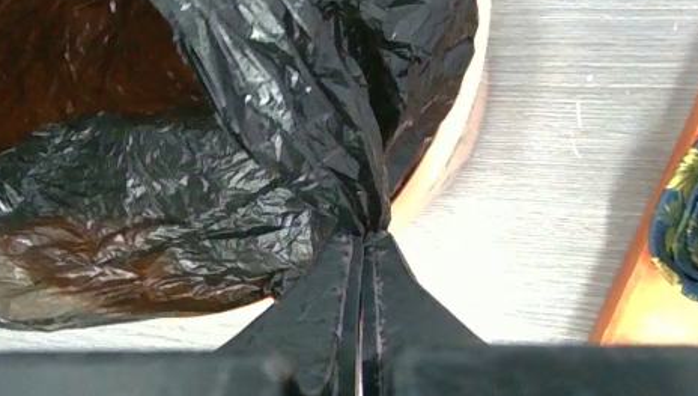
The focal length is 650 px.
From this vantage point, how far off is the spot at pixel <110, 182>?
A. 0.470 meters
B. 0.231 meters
B
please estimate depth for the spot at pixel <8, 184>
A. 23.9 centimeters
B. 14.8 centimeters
A
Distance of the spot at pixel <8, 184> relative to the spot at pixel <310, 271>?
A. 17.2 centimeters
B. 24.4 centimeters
A
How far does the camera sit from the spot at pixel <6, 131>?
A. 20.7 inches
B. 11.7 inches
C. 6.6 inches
B
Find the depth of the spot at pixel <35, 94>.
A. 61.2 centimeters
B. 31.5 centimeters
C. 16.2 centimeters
B
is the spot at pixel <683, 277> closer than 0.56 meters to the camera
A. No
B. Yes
B
